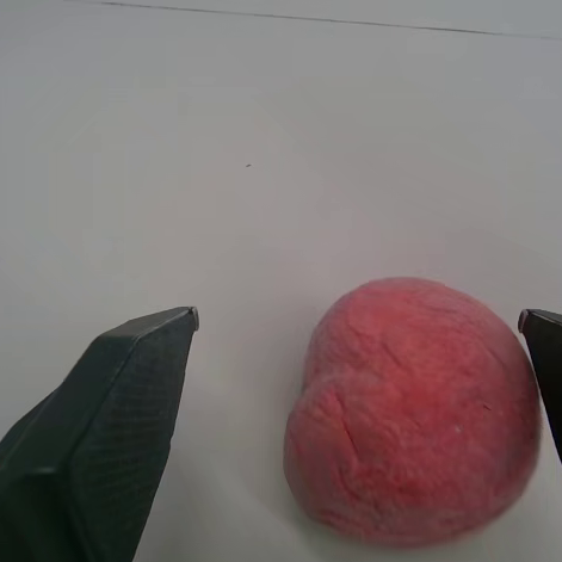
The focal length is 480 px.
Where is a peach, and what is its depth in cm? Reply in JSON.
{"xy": [414, 412], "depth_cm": 7.8}
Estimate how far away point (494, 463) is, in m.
0.079
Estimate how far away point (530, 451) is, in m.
0.084
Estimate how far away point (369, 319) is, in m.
0.090
